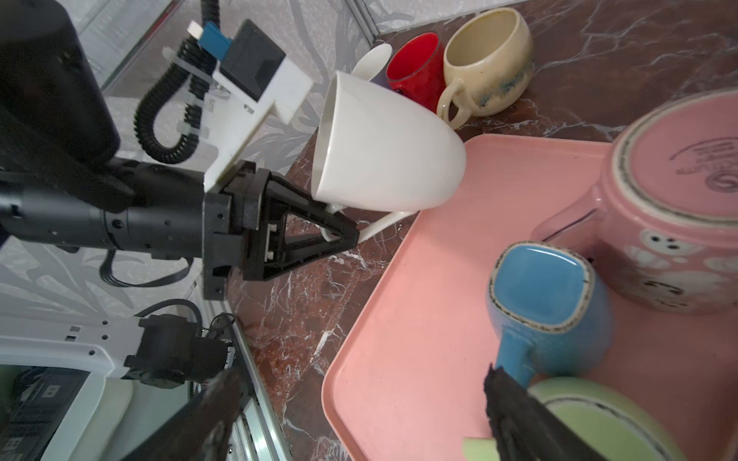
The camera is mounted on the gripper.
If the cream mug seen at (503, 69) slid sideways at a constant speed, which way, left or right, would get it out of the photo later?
Left

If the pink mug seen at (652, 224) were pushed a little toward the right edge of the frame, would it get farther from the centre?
Yes

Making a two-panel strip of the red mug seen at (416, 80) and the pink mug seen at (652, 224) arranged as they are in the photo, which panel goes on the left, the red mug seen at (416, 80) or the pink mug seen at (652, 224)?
The red mug

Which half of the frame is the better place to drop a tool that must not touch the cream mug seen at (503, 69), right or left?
Left

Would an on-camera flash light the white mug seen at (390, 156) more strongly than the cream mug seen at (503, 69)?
Yes

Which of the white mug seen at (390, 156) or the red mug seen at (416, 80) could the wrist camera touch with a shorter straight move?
The white mug

